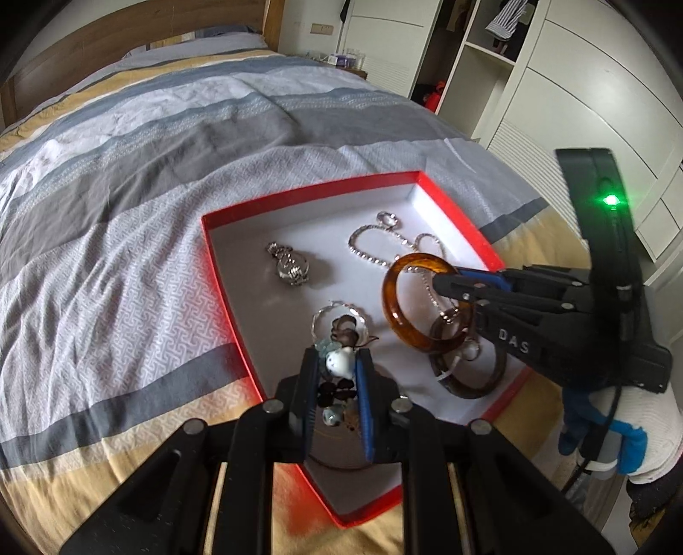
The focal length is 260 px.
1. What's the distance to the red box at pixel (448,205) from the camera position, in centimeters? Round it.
The depth is 22 centimeters.
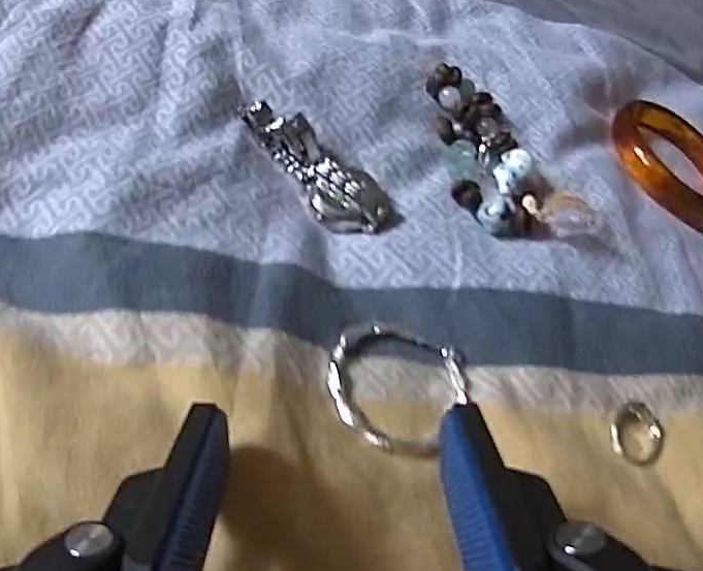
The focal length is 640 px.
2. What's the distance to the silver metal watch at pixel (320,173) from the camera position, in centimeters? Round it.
The depth is 20 centimeters.
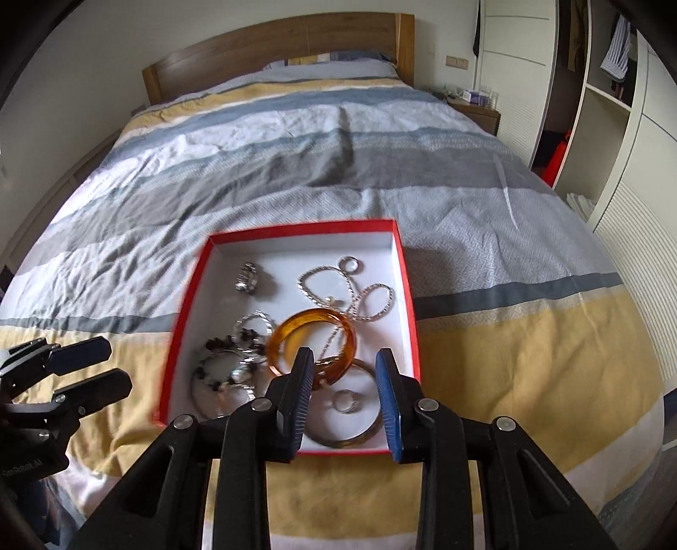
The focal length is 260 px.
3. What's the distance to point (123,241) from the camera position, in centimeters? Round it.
The depth is 33 centimeters.
